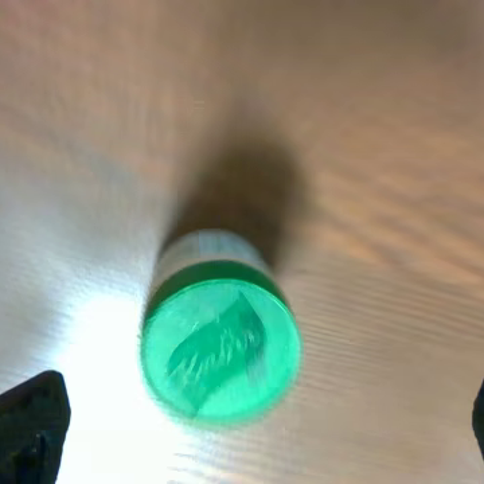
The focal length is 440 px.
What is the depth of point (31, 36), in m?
0.20
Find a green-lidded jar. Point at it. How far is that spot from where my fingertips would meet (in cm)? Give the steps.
Where the fingertips would meet: pixel (263, 397), depth ≈ 9.5 cm
Green-lidded jar: pixel (219, 335), depth ≈ 16.4 cm
Ahead = object depth - fingertip depth = 16.4 - 9.5 = 6.9 cm
Right of the fingertips ≈ -1.7 cm
Down from the fingertips ≈ 0.1 cm
Straight-line distance = sqrt(ahead^2 + right^2 + down^2) = sqrt(6.9^2 + (-1.7)^2 + 0.1^2) = 7.1 cm
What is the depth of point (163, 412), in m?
0.26
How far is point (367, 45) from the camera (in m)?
0.22
